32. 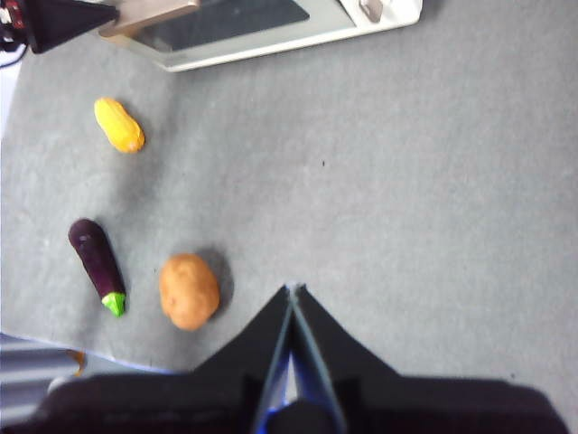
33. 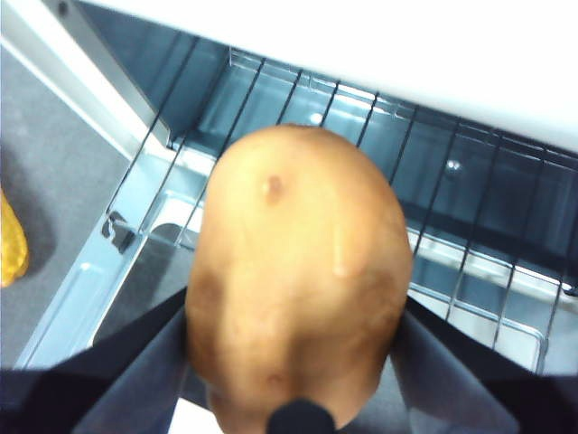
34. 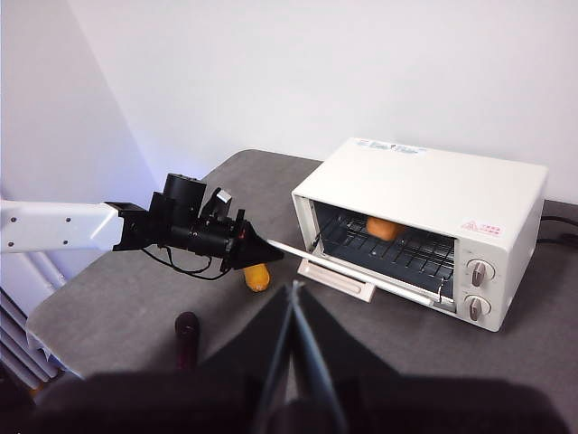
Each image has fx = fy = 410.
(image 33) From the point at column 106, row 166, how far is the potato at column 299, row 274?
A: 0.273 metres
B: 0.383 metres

A

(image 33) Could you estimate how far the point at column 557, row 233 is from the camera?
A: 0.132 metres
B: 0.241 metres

B

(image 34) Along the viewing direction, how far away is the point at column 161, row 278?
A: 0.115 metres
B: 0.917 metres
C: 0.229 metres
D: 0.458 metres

B

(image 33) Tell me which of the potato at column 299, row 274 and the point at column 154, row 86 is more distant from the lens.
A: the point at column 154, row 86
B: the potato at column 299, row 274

A

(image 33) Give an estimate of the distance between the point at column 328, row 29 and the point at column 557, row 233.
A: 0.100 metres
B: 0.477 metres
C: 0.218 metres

C

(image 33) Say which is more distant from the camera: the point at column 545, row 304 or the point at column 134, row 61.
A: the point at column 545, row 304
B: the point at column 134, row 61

A

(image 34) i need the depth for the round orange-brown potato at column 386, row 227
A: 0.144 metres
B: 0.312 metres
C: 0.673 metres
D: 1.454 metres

C

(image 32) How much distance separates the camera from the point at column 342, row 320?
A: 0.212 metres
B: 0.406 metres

B

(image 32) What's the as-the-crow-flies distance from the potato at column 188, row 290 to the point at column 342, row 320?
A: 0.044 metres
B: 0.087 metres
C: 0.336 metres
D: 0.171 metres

D

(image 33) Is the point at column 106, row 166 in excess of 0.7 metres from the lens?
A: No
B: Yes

A

